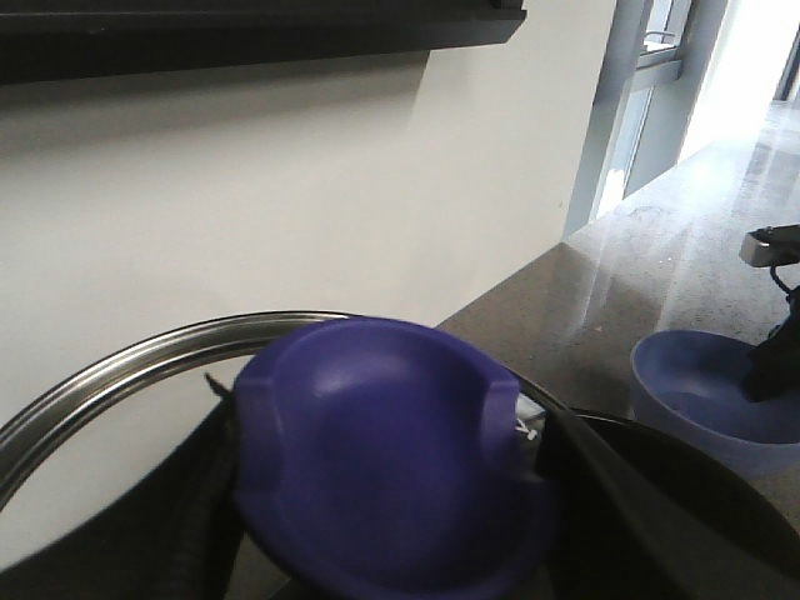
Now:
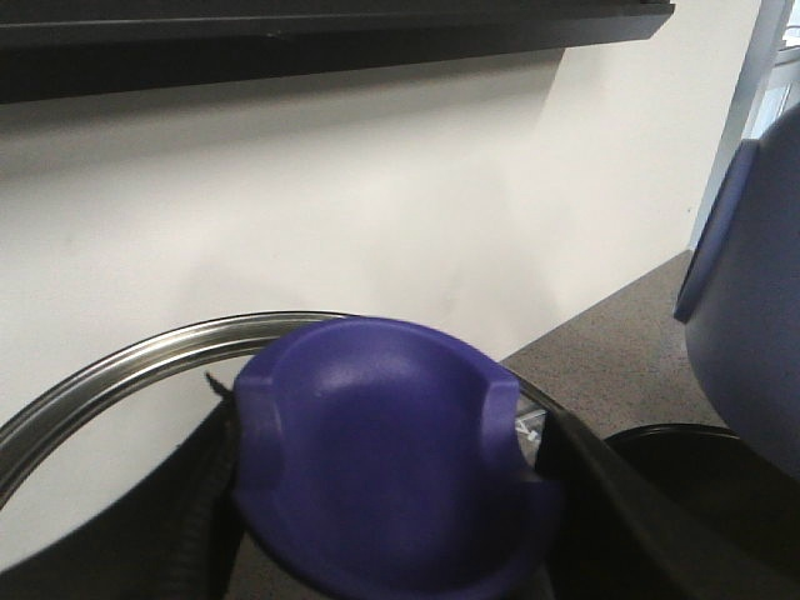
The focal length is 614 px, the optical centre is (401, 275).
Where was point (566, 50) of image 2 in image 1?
[431, 52]
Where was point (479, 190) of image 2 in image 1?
[353, 191]
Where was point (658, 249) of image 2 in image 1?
[534, 242]
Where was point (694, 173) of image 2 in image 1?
[563, 169]
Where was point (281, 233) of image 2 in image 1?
[137, 241]
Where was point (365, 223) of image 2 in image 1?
[232, 227]
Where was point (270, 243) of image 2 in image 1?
[124, 252]
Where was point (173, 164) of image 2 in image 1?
[0, 171]
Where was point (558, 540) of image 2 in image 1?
on the gripper
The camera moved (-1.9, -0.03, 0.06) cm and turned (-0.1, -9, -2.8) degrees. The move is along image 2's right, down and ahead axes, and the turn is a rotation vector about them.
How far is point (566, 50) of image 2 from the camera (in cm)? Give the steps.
Same point in image 1: (431, 52)
Lens distortion: small
Without the rotation = (431, 52) rotated by (0.1, 9, 2.8) degrees = (541, 50)
Disparity in x = 541 − 566 = -25 px
Pixels from centre = 541 − 401 = 140 px
Depth = (focal length × move right − pixels from centre × move ahead) / disparity = (614 × (-1.9) − 140 × 0.06) / (-25) = (-1166.6 − 8.4) / (-25) = -1175 / (-25) = 47.0 cm
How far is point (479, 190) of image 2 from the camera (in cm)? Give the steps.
Same point in image 1: (353, 191)
Lens distortion: small
Without the rotation = (353, 191) rotated by (0.1, 9, 2.8) degrees = (454, 190)
Disparity in x = 454 − 479 = -25 px
Pixels from centre = 454 − 401 = 53 px
Depth = (focal length × move right − pixels from centre × move ahead) / disparity = (614 × (-1.9) − 53 × 0.06) / (-25) = (-1166.6 − 3.18) / (-25) = -1169.78 / (-25) = 46.8 cm
